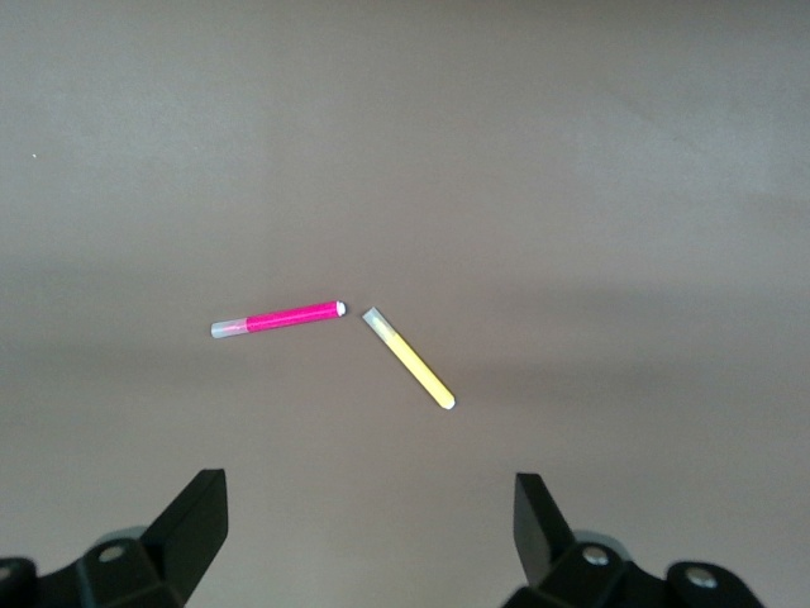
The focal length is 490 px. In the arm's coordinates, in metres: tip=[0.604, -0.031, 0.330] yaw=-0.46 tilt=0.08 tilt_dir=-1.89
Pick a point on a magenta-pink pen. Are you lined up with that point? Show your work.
Magenta-pink pen: at (277, 319)
Going straight down, the gripper lands at: (390, 301)
Gap right in the image ≈ -0.111 m
Gap up in the image ≈ -0.016 m
Image right, in the arm's axes = (cos(yaw), sin(yaw)) = (cos(-0.46), sin(-0.46)) = (0.896, -0.444)
Image up, in the arm's axes = (-sin(yaw), cos(yaw)) = (0.444, 0.896)
Move = gap right × image right + gap up × image up = -0.111 × (0.896, -0.444) + (-0.016) × (0.444, 0.896) = (-0.107, 0.035) m
New position = tip + move = (0.604, -0.031) + (-0.107, 0.035) = (0.497, 0.004) m
Length of the move = √((-0.107)² + 0.035²) = 0.113 m
Lined up (within 0.02 m)? 0.113 ≥ 0.02, so no
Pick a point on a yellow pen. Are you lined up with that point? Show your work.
Yellow pen: at (409, 360)
Going straight down, the gripper lands at: (390, 301)
Gap right in the image ≈ 0.019 m
Gap up in the image ≈ -0.060 m
Image right, in the arm's axes = (cos(yaw), sin(yaw)) = (cos(-0.46), sin(-0.46)) = (0.896, -0.444)
Image up, in the arm's axes = (-sin(yaw), cos(yaw)) = (0.444, 0.896)
Move = gap right × image right + gap up × image up = 0.019 × (0.896, -0.444) + (-0.060) × (0.444, 0.896) = (-0.010, -0.062) m
New position = tip + move = (0.604, -0.031) + (-0.010, -0.062) = (0.594, -0.093) m
Length of the move = √((-0.010)² + (-0.062)²) = 0.063 m
Lined up (within 0.02 m)? 0.063 ≥ 0.02, so no
